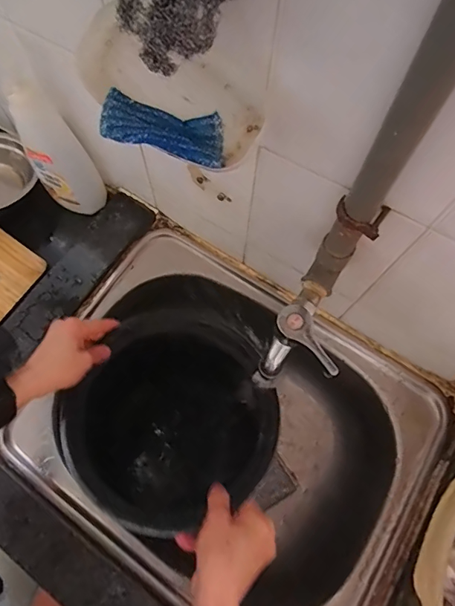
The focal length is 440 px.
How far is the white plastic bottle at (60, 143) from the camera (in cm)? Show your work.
Endpoints: (10, 86), (95, 213)
Actual span ≈ 21.3 cm
Span in pixels = √((95 − 10)² + (213 − 86)²) = 153 px
Depth = focal length × actual span ÷ span in pixels = 440 × 21.3 ÷ 153 = 61.3 cm
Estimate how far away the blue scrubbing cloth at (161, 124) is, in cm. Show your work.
Endpoints: (100, 113), (222, 143)
Actual span ≈ 9.4 cm
Span in pixels = √((222 − 100)² + (143 − 113)²) = 126 px
Depth = focal length × actual span ÷ span in pixels = 440 × 9.4 ÷ 126 = 32.8 cm
